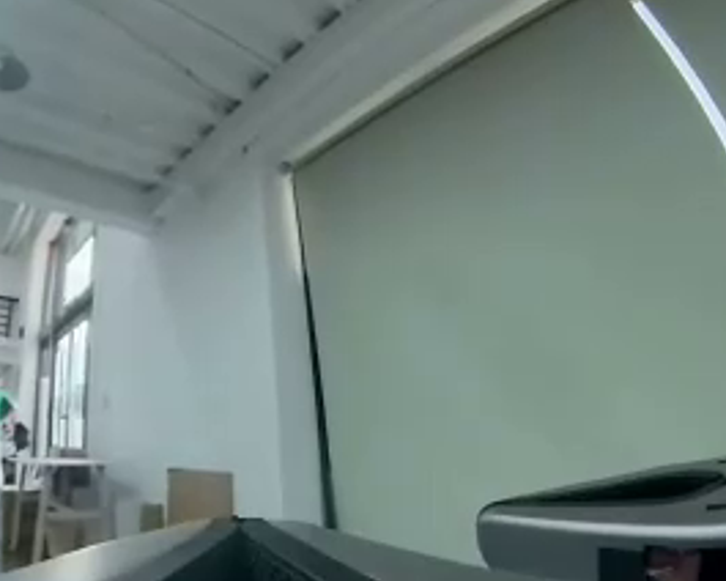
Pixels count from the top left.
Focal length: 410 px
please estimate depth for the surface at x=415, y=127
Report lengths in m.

1.757 metres.

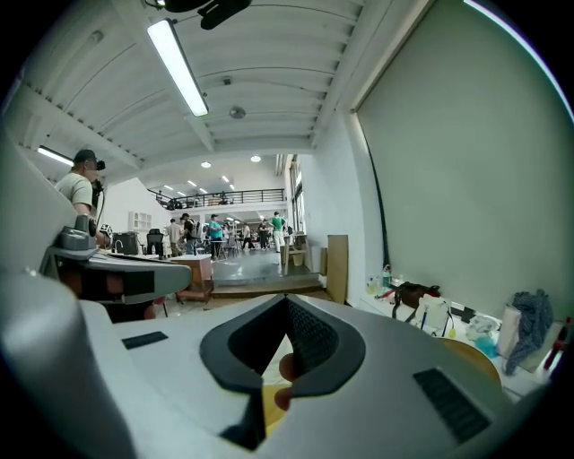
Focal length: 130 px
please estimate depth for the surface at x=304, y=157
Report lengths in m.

3.116 metres.

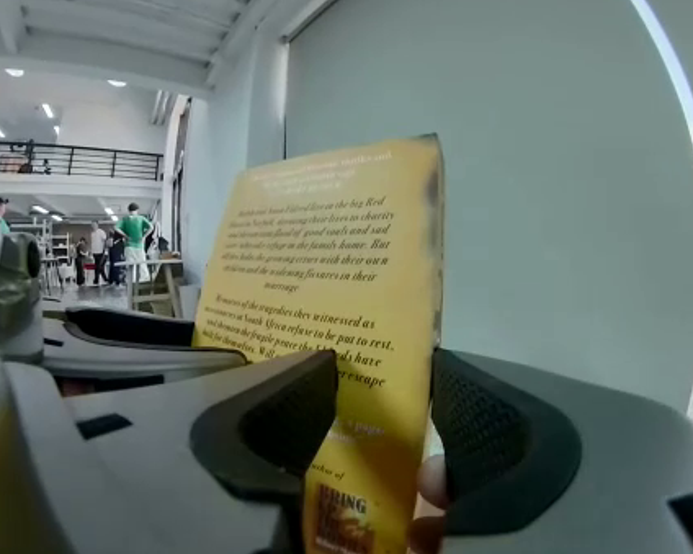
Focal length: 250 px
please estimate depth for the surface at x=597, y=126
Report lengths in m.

0.342 metres.

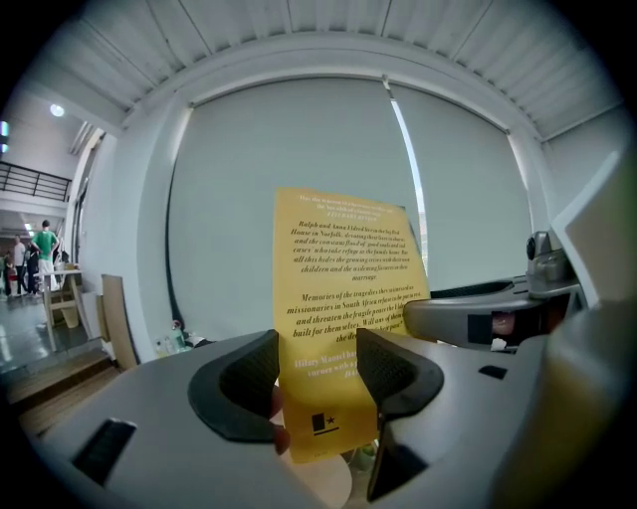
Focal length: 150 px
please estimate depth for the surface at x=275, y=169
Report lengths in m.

0.780 metres.

